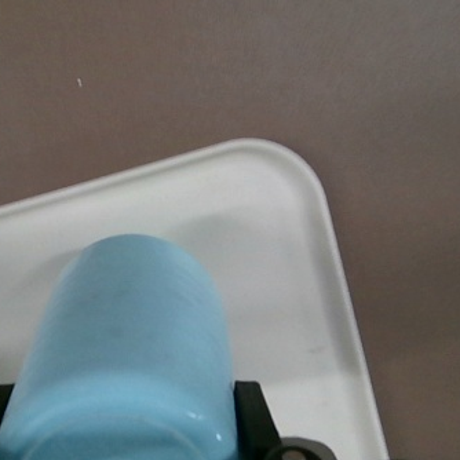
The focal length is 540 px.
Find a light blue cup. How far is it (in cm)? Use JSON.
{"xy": [117, 435], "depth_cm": 11.2}
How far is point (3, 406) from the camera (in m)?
0.15
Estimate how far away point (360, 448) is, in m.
0.25
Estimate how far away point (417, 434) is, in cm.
24.9
